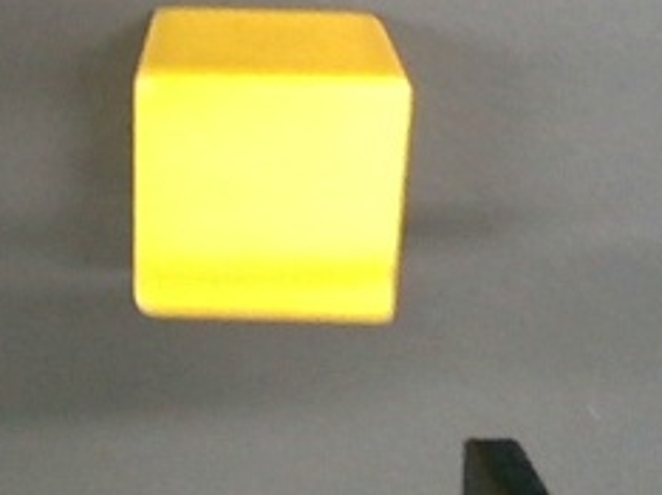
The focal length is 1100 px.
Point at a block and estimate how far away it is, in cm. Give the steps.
Pixel: (270, 108)
Endpoints: (135, 160), (407, 168)
Span in the image = sqrt((407 - 135)**2 + (168 - 160)**2) = 272 px
True span ~ 5.0 cm
Depth = focal length * true span / span in the image = 1100 * 5.0 / 272 = 20.2 cm
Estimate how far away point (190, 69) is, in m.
0.200
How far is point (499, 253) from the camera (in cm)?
26.2
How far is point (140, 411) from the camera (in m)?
0.277
